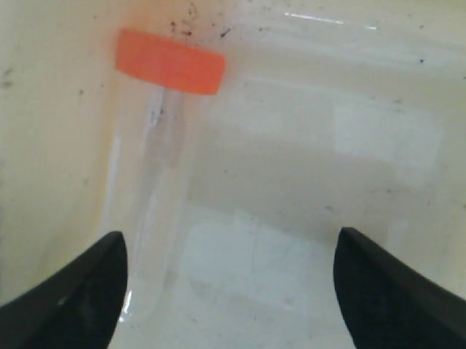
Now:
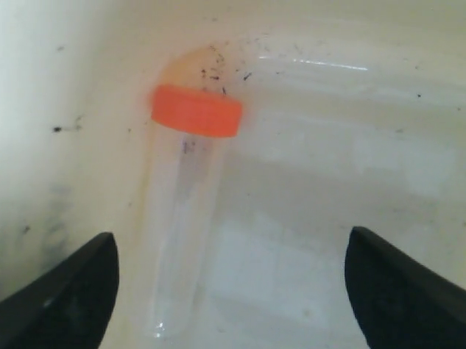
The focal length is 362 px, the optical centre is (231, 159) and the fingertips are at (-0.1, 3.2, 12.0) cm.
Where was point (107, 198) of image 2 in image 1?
[54, 175]
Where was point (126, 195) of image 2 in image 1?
[80, 170]
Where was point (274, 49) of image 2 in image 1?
[258, 0]
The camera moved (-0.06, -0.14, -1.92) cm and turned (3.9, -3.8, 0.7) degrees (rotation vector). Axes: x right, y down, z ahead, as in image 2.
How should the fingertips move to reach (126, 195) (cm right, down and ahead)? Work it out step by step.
Same point in image 1: (80, 170)
Lens distortion: small
Corrected for the turn = (80, 170) rotated by (-3.9, 3.8, -0.7) degrees = (107, 196)
Shift in x = 107 - 126 = -19 px
Pixels from centre = 107 - 231 = -124 px
Depth = (focal length * move right - pixels from centre * move ahead) / shift = (362 * (-0.06) - (-124) * (-1.92)) / (-19) = (-21.72 - 238.08) / (-19) = -259.8 / (-19) = 13.7 cm
Right of the camera = (x - centre x) * depth / focal length = (126 - 231) * 13.7 / 362 = -4.0 cm
Down from the camera = (y - centre y) * depth / focal length = (195 - 159) * 13.7 / 362 = 1.4 cm
From the fingertips = (right, down, depth) - fingertips = (-4.0, 1.4, 13.7) - (-0.1, 3.2, 12.0) = (-3.9, -1.8, 1.7) cm
Between the fingers? no
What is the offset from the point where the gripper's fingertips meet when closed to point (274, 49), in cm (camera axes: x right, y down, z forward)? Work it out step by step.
Same point in image 1: (258, 0)
Lens distortion: small
Corrected for the turn = (258, 0) rotated by (-3.9, 3.8, -0.7) degrees = (279, 27)
Shift in y = 27 - 49 = -22 px
Pixels from centre = 27 - 159 = -132 px
Depth = (focal length * move down - pixels from centre * move ahead) / shift = (362 * (-0.14) - (-132) * (-1.92)) / (-22) = (-50.68 - 253.44) / (-22) = -304.12 / (-22) = 13.8 cm
Right of the camera = (x - centre x) * depth / focal length = (274 - 231) * 13.8 / 362 = 1.6 cm
Down from the camera = (y - centre y) * depth / focal length = (49 - 159) * 13.8 / 362 = -4.2 cm
From the fingertips = (right, down, depth) - fingertips = (1.6, -4.2, 13.8) - (-0.1, 3.2, 12.0) = (1.7, -7.4, 1.8) cm
Between the fingers? no
